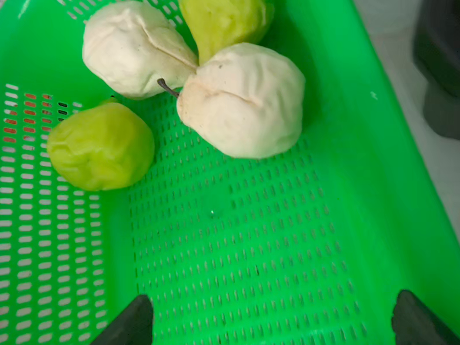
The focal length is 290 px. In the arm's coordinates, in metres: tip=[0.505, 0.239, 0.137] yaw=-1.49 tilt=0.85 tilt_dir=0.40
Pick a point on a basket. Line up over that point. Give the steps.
Basket: at (239, 250)
Spot straight below the gripper: (324, 281)
Error right in the image ≈ -0.061 m
Error up in the image ≈ 0.017 m
Image right, in the arm's axes = (cos(yaw), sin(yaw)) = (cos(-1.49), sin(-1.49)) = (0.081, -0.997)
Image up, in the arm's axes = (-sin(yaw), cos(yaw)) = (0.997, 0.081)
Move = error right × image right + error up × image up = -0.061 × (0.081, -0.997) + 0.017 × (0.997, 0.081) = (0.012, 0.062) m
Target = tip + move = (0.505, 0.239) + (0.012, 0.062) = (0.517, 0.301) m
Length of the move = √(0.012² + 0.062²) = 0.063 m
Lined up already (within 0.02 m)? 0.063 ≥ 0.02, so no
